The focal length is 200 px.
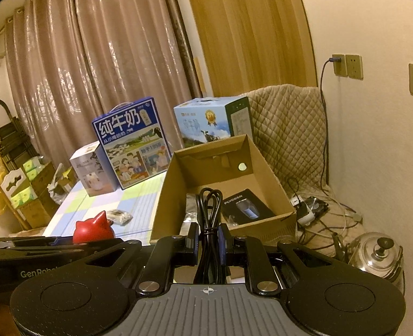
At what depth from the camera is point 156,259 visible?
7.2cm

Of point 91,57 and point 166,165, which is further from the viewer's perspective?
point 91,57

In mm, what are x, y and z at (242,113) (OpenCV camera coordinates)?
(119, -184, 652)

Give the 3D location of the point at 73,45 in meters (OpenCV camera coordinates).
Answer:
(-1.133, -1.069, 1.220)

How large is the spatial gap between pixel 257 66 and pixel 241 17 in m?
0.228

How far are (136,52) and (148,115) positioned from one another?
1113 millimetres

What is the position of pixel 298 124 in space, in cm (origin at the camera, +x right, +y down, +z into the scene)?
(40.5, -19.6, 81.4)

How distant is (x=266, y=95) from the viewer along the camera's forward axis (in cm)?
77.4

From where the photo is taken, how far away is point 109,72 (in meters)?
1.431

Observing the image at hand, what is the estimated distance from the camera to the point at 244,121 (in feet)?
2.189

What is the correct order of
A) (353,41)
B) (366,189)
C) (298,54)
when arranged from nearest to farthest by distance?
(353,41)
(366,189)
(298,54)

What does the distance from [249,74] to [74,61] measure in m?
1.521

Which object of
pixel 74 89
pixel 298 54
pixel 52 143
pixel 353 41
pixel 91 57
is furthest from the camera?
pixel 52 143

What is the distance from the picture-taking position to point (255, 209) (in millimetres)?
398

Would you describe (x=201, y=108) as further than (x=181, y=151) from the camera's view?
Yes

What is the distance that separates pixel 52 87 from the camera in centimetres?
135.3

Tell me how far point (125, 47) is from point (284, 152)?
1.458 meters

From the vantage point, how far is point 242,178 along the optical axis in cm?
59.9

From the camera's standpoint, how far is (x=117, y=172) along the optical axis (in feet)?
2.234

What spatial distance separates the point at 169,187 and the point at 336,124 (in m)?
0.770

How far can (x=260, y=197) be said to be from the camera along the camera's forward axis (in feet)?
1.635

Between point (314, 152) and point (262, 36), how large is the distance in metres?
0.574

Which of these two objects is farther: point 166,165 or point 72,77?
point 72,77
